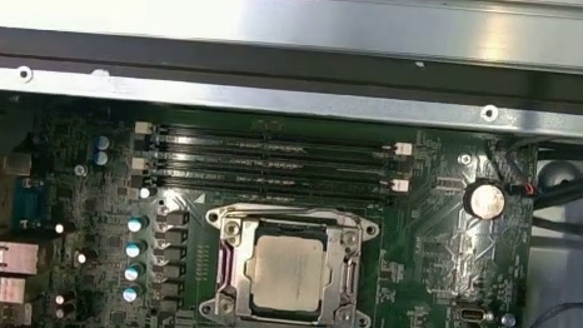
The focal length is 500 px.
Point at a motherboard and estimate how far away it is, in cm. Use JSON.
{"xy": [204, 235], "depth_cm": 30.1}
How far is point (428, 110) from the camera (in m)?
0.148
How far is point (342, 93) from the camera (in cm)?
14.8
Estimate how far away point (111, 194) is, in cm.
30.1
